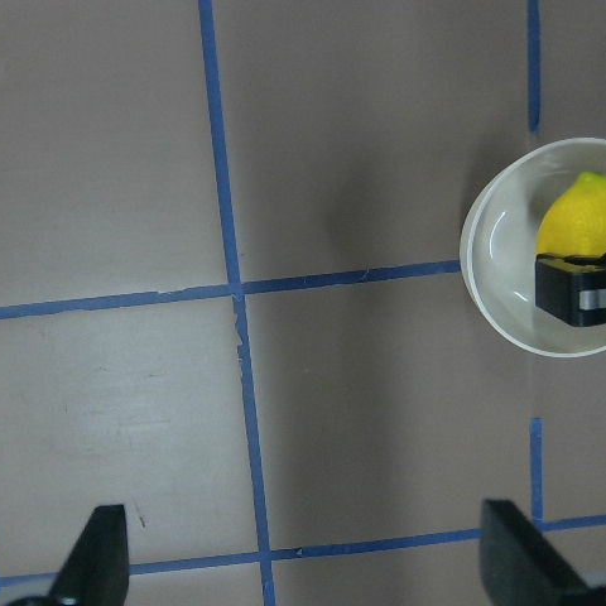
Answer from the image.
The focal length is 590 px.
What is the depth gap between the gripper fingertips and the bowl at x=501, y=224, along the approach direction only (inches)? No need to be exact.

12

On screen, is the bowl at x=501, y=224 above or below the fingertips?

above

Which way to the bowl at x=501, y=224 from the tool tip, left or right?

right

